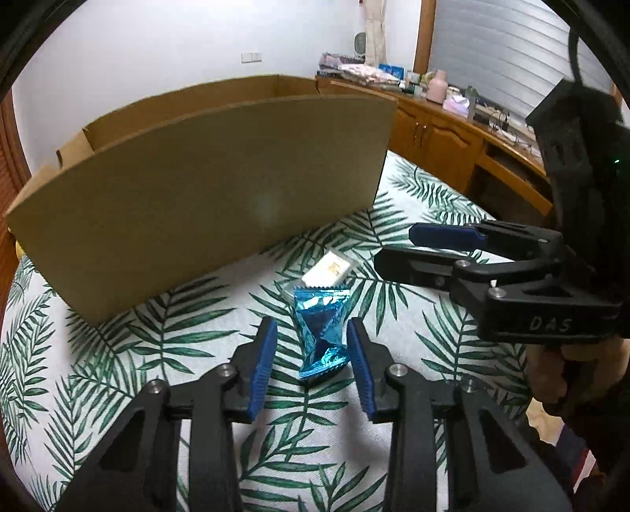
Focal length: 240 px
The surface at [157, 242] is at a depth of 13.5 cm.
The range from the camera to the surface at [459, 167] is 108.0 cm.
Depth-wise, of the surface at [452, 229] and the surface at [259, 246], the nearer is the surface at [452, 229].
